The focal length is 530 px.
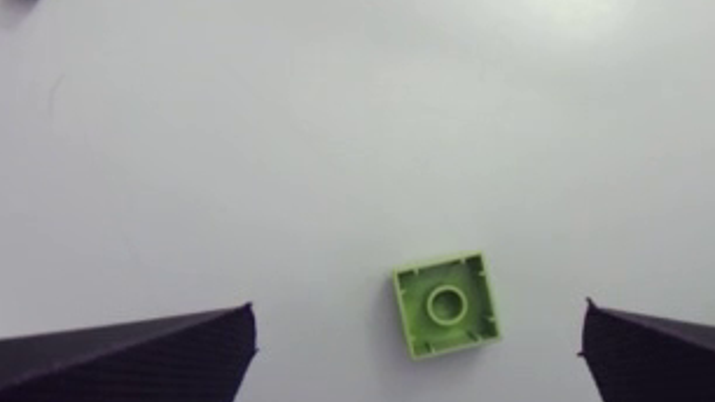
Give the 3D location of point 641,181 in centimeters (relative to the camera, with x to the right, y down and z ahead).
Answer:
(11.6, -0.8, 19.5)

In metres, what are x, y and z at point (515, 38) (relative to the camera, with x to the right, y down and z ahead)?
(0.064, -0.067, 0.204)

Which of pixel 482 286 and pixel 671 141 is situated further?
pixel 671 141

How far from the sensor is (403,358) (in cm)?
19.3

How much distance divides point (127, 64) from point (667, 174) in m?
0.236

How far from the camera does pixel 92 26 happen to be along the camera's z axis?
0.701 ft

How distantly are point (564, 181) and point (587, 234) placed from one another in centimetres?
2.3

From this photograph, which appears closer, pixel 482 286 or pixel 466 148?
pixel 482 286

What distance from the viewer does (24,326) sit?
0.201 metres

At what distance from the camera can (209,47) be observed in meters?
0.209

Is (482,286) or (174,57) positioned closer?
(482,286)

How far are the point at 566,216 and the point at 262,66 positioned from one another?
0.442ft

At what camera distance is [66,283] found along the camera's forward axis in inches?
7.94

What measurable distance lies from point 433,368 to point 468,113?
0.325ft

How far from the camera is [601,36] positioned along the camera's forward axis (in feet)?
0.664

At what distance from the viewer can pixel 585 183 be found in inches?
7.72

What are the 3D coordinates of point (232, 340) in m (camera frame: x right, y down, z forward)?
(-0.025, 0.027, 0.101)

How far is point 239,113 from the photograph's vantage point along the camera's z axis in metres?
0.206

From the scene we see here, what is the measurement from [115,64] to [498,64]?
0.164 metres

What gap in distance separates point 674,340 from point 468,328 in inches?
4.53

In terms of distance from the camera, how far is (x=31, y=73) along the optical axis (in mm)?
213
